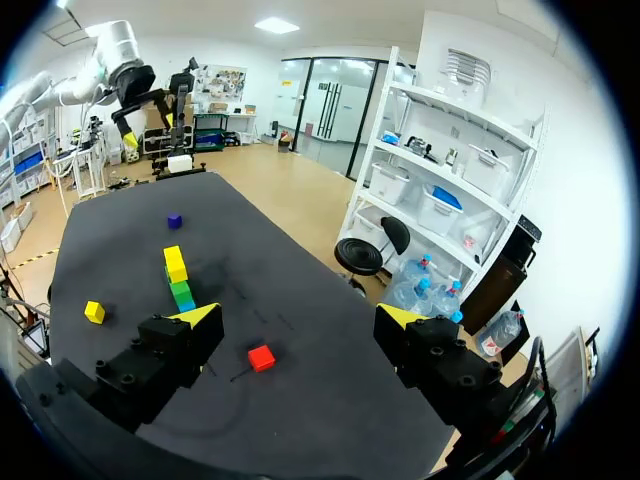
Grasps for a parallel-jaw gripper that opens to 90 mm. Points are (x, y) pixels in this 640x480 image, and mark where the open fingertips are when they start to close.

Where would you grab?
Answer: [[245, 366], [276, 355]]

